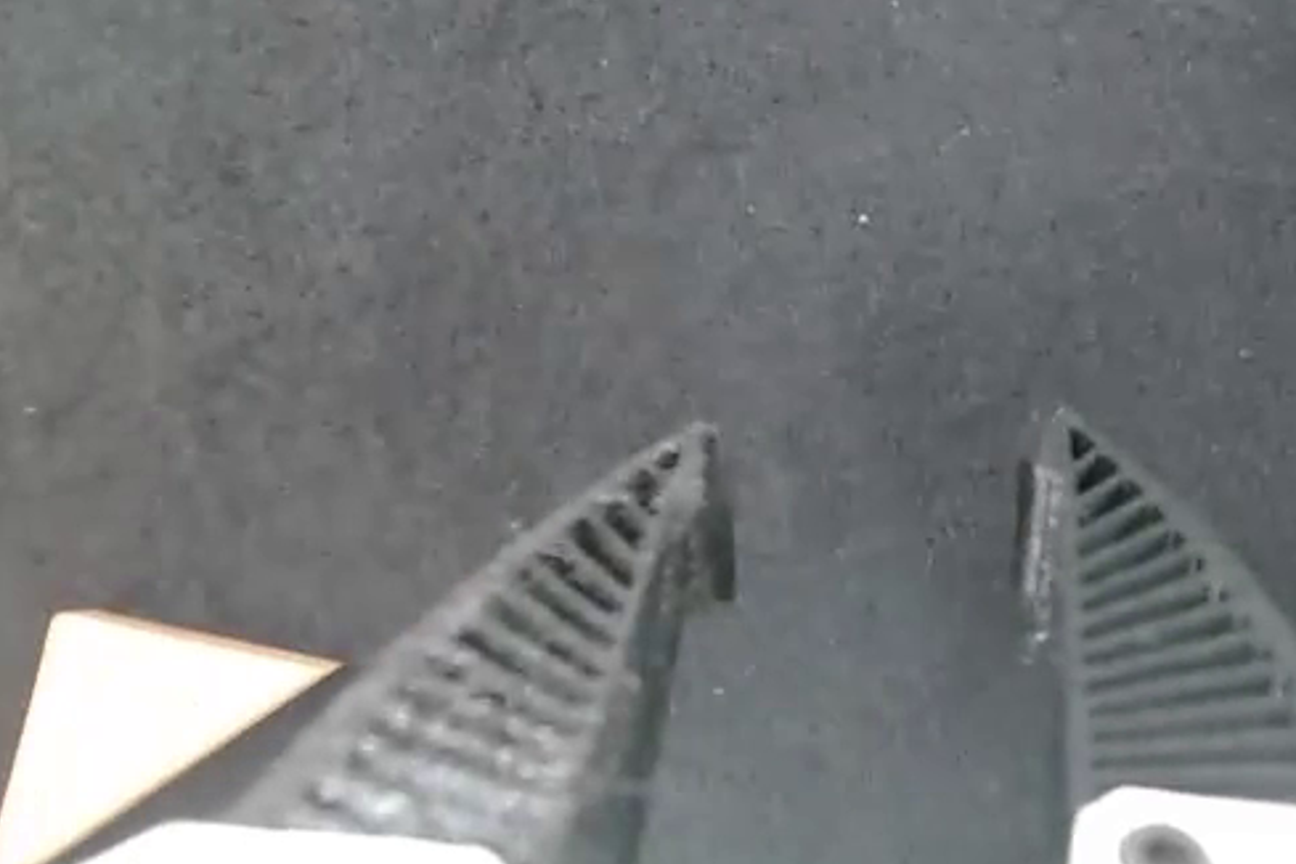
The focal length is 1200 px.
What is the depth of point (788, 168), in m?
0.175
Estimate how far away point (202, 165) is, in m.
0.177
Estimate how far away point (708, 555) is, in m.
0.124
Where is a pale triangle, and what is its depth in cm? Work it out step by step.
Location: (125, 727)
Edge pixels: (55, 615), (166, 780)
Span in the image = √((166 − 55)² + (780 − 615)²) = 199 px
Real span ≈ 2.6 cm
Depth = focal length × real span / span in the image = 1200 × 2.6 / 199 = 15.7 cm
